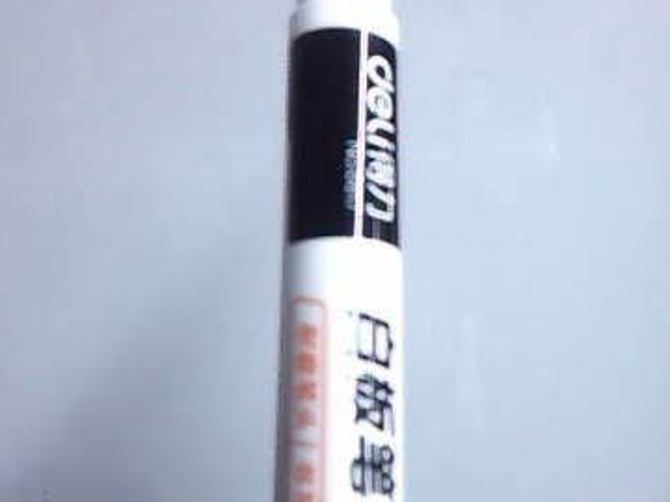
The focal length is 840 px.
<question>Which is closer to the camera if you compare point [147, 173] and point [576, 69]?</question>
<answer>point [576, 69]</answer>
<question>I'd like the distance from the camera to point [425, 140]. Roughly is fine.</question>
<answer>386 mm</answer>
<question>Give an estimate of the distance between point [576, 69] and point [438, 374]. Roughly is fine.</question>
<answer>167 mm</answer>
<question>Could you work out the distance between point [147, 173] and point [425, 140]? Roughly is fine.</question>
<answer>135 mm</answer>
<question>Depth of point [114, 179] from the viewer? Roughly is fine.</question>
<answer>424 mm</answer>
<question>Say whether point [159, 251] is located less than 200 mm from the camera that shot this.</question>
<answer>nope</answer>
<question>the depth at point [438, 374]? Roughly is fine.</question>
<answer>431 mm</answer>
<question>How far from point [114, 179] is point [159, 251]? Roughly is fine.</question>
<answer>41 mm</answer>
